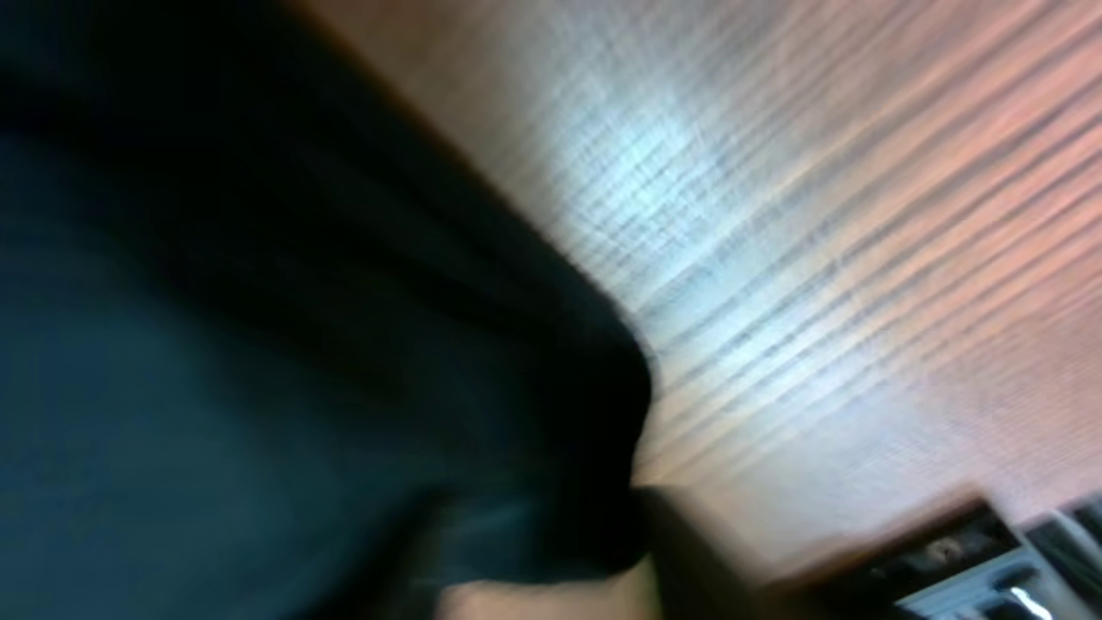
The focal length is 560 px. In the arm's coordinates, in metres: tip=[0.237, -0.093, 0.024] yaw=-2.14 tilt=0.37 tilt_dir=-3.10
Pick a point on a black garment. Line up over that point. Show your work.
Black garment: pixel (328, 381)
Going straight down, the gripper lands at: (520, 405)
Offset right in the image ≈ -0.034 m
Offset up in the image ≈ 0.014 m
Image right, in the arm's axes = (cos(yaw), sin(yaw)) = (cos(-2.14), sin(-2.14)) = (-0.539, -0.842)
Image up, in the arm's axes = (-sin(yaw), cos(yaw)) = (0.842, -0.539)
Move = offset right × image right + offset up × image up = -0.034 × (-0.539, -0.842) + 0.014 × (0.842, -0.539) = (0.030, 0.021) m
New position = tip + move = (0.237, -0.093) + (0.030, 0.021) = (0.267, -0.072) m
Length of the move = √(0.030² + 0.021²) = 0.037 m
Lined up already (within 0.02 m)? 0.037 ≥ 0.02, so no
